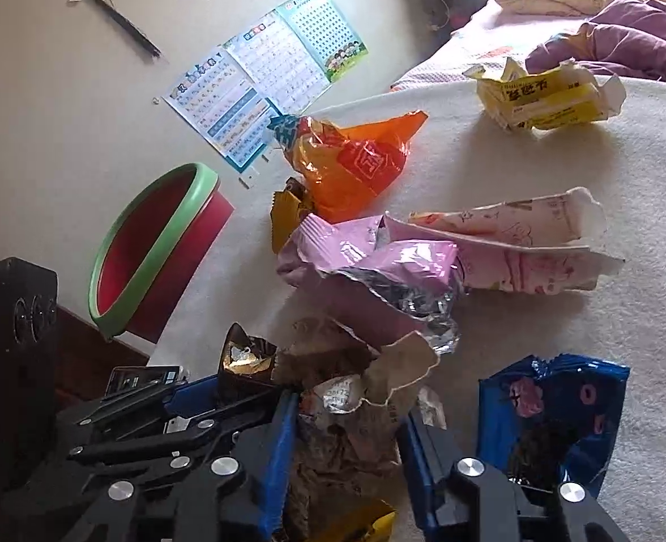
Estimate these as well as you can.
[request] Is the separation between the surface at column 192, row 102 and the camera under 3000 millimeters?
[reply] yes
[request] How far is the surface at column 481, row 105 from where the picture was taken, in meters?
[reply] 0.259 meters
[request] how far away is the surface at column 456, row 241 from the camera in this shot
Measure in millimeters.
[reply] 147 millimeters
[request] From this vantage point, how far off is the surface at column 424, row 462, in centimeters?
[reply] 7.7 centimeters
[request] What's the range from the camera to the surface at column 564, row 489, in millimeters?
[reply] 57 millimeters
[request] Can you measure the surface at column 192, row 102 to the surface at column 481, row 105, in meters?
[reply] 1.548 meters
